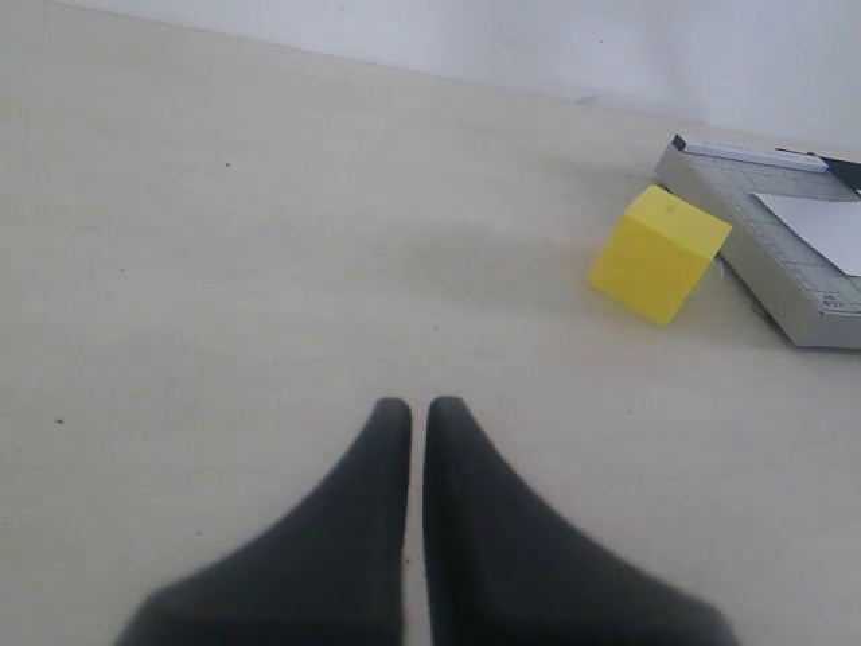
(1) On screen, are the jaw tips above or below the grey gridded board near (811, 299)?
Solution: The jaw tips appear below the grey gridded board near (811, 299) in the image.
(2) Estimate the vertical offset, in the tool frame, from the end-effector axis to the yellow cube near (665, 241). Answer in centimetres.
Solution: It's 4.2 centimetres down in the gripper's frame.
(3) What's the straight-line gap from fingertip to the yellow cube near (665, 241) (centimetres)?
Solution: Something like 33.0 centimetres.
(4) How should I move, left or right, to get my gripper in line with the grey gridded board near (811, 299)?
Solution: I'd say right.
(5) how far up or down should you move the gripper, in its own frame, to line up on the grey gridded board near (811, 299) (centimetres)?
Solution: Move 8.9 centimetres down.
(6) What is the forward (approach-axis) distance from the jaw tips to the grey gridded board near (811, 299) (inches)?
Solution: Close to 12.5 inches.
